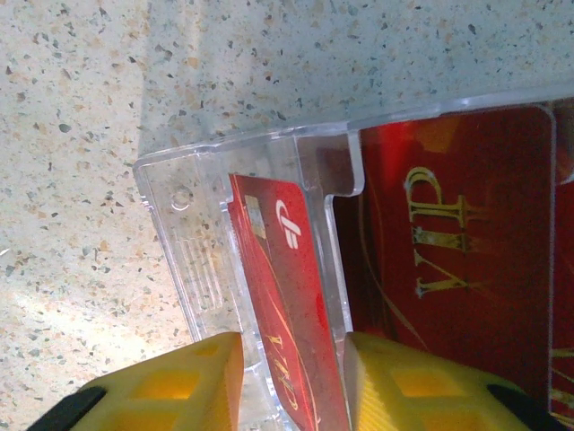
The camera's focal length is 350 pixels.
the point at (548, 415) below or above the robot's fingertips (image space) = below
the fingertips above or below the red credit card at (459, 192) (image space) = below
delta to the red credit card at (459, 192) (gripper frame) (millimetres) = right by 30; up by 48; back by 9
